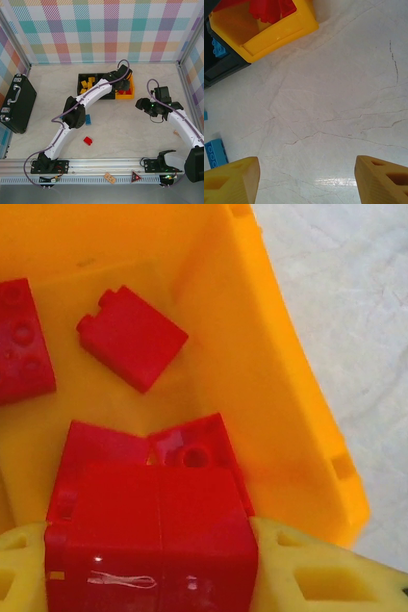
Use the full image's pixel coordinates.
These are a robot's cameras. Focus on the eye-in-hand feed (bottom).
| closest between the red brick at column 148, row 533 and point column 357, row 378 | The red brick at column 148, row 533. |
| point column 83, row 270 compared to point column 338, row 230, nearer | Point column 83, row 270. |
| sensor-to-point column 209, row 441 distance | 17.2 centimeters. |
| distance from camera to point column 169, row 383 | 19.6 centimeters. |
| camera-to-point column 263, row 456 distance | 16.0 centimeters. |
